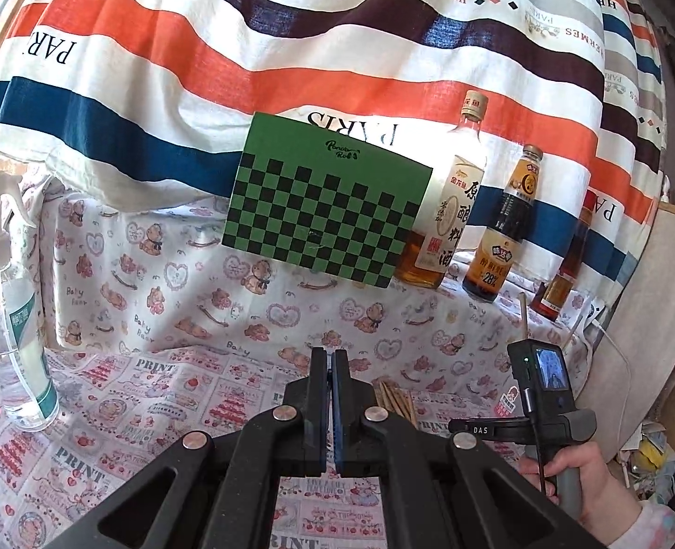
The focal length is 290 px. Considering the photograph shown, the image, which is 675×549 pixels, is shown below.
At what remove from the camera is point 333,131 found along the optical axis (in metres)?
0.227

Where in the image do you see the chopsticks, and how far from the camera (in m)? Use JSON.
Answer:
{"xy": [394, 398], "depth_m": 0.344}

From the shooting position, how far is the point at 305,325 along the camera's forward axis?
309 millimetres

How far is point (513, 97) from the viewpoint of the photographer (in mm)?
292

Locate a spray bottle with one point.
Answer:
(9, 312)

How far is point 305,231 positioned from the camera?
0.857ft

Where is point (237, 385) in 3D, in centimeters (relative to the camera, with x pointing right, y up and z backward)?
(-10.8, -12.1, -28.2)

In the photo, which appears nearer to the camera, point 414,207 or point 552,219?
point 414,207

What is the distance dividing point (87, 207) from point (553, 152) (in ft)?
2.063

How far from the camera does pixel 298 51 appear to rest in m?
0.261

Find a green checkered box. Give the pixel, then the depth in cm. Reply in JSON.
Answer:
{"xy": [326, 199], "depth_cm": 25.1}

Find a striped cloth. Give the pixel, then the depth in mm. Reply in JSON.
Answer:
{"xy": [280, 40], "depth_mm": 271}

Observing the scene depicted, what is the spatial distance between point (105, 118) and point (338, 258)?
31.0 cm

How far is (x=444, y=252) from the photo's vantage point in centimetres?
32.6

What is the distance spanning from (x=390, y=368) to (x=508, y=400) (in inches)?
7.55

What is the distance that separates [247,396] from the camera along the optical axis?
27.3 cm

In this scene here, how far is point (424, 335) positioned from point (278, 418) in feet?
0.980

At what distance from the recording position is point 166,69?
199mm

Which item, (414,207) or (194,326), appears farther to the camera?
(194,326)

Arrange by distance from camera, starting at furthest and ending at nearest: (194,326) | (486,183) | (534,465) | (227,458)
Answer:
(486,183), (194,326), (534,465), (227,458)

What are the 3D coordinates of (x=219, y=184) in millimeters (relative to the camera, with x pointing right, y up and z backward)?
(-139, 108, -309)
